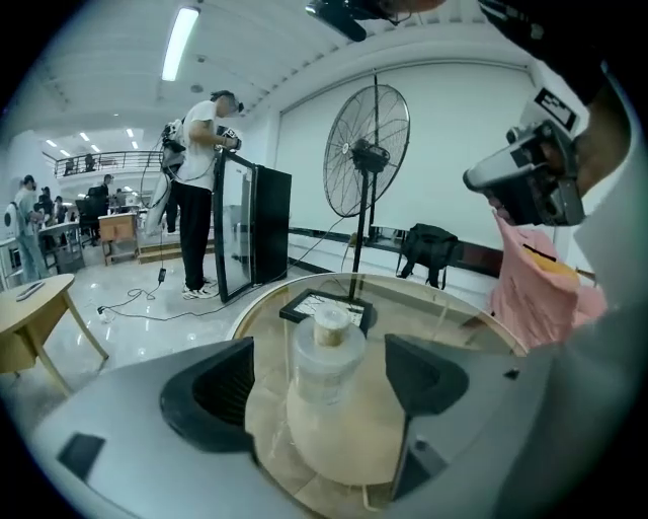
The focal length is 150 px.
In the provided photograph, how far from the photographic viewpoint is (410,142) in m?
1.16

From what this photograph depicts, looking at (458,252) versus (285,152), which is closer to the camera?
(458,252)

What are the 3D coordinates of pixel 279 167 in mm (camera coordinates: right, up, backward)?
(-718, 1548, -2304)

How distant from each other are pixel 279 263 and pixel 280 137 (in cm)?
227.4

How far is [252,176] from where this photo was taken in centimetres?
107.5

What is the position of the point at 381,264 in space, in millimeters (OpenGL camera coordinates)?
(584, -46, -1464)

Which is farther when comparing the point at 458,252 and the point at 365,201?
the point at 458,252

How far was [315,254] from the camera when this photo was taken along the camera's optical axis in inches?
73.90

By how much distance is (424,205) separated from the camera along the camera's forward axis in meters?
1.24

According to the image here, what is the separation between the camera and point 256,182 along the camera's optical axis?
1116 mm

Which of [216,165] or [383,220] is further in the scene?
[383,220]

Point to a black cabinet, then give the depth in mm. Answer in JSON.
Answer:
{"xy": [253, 233], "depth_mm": 1218}

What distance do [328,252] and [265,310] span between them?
1.47 meters

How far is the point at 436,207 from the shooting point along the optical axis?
1172 millimetres

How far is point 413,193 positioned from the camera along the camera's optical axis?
4.182 ft

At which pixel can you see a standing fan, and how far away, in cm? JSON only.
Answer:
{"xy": [367, 152], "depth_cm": 75.3}

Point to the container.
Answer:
(326, 359)

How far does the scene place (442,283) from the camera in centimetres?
102.1

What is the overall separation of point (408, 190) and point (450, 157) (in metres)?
0.51

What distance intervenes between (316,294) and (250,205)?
1.10 meters
